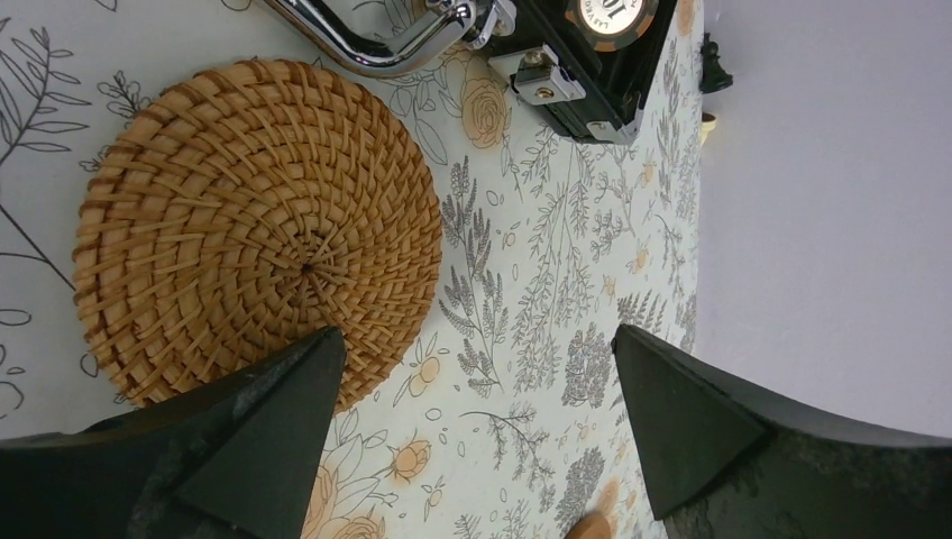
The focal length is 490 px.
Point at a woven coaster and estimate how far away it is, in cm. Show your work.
Pixel: (259, 230)
Opposite edges: (78, 229), (441, 239)
Size in pixels = √((441 - 78)² + (239 - 229)²) = 363 px
Real size ≈ 9.7 cm
Depth = focal length × real size / size in pixels = 490 × 9.7 / 363 = 13.1 cm
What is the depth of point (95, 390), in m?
0.11
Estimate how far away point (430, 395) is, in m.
0.20
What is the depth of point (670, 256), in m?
0.37
